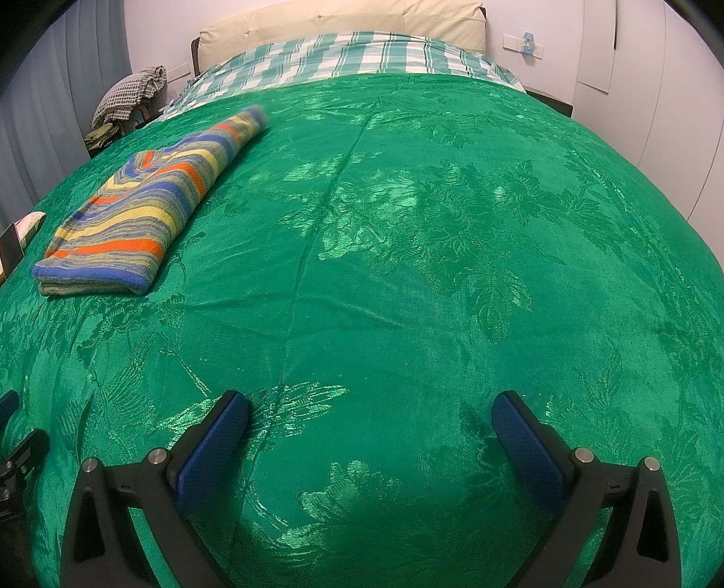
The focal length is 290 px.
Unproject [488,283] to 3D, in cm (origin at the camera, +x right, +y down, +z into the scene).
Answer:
(6.1, -0.5, 12.9)

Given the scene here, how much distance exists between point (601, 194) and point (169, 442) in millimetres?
350

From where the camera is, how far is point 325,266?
14.2 cm

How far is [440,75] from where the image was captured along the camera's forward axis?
26.60 inches

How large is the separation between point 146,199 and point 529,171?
1.015 ft

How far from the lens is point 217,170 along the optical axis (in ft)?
0.714

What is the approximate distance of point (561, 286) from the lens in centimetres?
12.5

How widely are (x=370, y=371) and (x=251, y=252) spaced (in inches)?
3.85

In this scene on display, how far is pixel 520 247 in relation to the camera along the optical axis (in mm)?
145

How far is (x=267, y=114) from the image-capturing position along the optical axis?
0.354m

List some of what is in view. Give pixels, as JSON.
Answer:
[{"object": "checked green-and-white sheet", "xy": [356, 56]}]

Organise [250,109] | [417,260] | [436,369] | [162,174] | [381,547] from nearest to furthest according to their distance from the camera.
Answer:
[381,547] → [436,369] → [417,260] → [162,174] → [250,109]

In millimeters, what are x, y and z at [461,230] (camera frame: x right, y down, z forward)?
(57, -37, 156)

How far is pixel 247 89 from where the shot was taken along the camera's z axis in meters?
0.868

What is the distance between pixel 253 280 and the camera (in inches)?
5.52

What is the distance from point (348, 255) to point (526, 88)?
1705 mm

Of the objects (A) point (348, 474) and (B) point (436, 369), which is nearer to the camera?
(A) point (348, 474)

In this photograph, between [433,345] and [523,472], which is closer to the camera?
[523,472]
